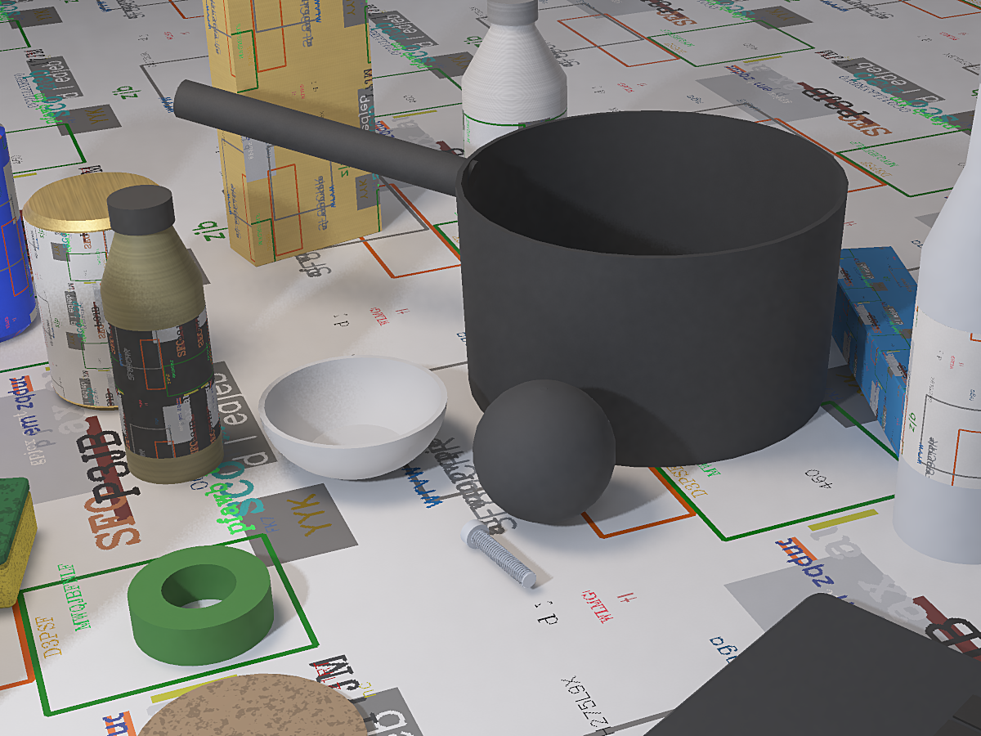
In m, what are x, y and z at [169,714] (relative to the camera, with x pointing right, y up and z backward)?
(-0.128, -0.138, -0.649)

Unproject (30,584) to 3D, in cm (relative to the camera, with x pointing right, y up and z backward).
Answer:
(-20.7, -9.7, -73.6)

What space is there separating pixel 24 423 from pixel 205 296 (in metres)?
0.165

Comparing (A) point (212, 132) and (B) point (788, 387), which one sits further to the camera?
(A) point (212, 132)

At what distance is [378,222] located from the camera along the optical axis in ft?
3.501

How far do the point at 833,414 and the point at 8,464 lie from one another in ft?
1.390

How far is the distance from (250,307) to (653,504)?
314 mm

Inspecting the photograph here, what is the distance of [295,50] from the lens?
98.3cm

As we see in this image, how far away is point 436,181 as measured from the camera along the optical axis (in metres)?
0.866

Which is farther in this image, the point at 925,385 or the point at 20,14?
the point at 20,14

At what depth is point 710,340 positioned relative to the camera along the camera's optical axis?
775 mm

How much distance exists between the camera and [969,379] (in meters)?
0.688

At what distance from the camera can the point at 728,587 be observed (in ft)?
2.361

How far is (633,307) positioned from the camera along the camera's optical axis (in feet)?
2.509

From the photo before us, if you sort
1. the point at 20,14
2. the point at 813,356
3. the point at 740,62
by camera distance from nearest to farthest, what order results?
the point at 813,356 < the point at 740,62 < the point at 20,14

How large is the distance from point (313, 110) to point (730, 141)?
10.32 inches

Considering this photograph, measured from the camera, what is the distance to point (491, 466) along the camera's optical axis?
739mm

